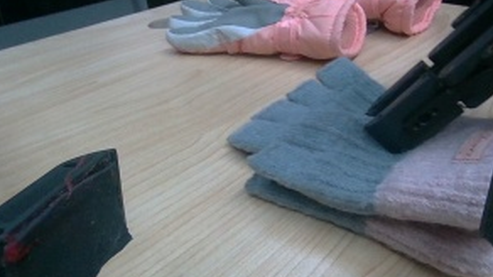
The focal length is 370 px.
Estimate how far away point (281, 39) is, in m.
0.323
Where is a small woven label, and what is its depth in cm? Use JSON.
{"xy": [470, 152], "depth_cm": 14.9}
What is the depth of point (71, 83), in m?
0.331
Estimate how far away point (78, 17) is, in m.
1.210
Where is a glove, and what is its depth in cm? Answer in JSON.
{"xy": [309, 27], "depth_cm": 30.7}
